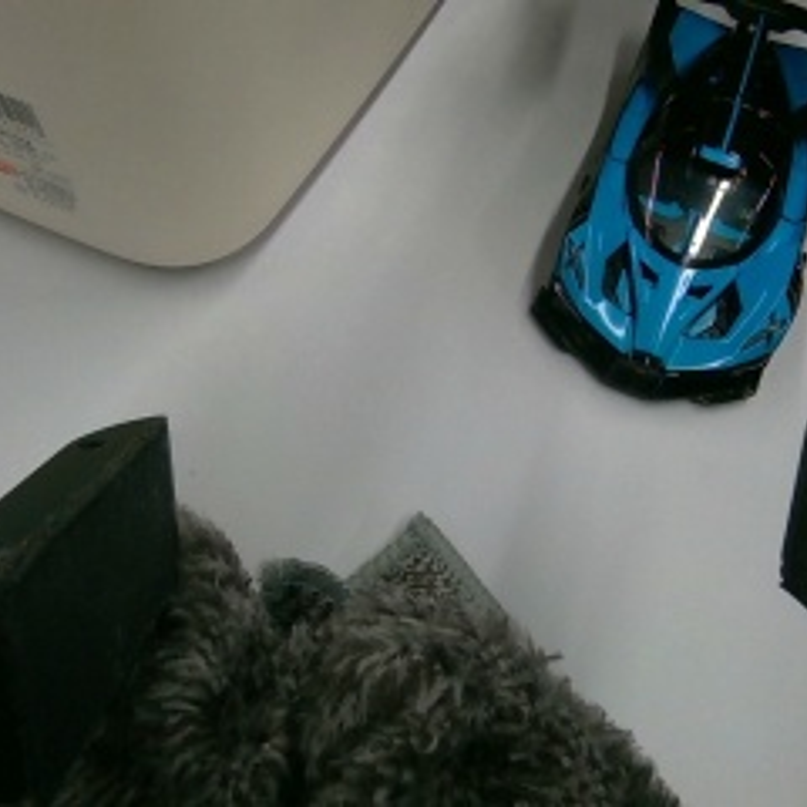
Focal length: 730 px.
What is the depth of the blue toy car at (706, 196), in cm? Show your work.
Actual span ≈ 6.4 cm
Edges: (597, 152), (803, 235)
Span in pixels = sqrt((803 - 597)^2 + (235 - 152)^2) = 222 px
Distance = focal length * actual span / span in pixels = 730 * 6.4 / 222 = 21.0 cm
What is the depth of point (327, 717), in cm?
9.1
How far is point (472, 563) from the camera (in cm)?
18.2
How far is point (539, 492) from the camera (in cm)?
19.2
